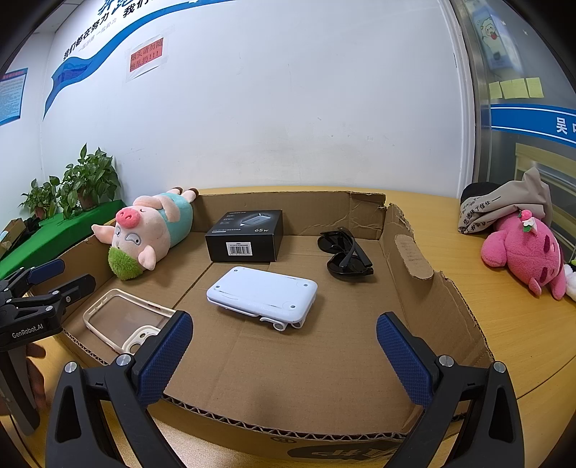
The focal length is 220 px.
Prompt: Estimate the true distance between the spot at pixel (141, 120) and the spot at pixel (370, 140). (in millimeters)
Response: Best guess: 1004 mm.

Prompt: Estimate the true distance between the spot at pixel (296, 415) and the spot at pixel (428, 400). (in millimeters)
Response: Best guess: 107 mm.

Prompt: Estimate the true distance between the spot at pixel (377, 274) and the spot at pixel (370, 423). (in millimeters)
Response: Best guess: 195 mm.

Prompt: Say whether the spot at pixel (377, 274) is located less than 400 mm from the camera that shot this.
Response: Yes.

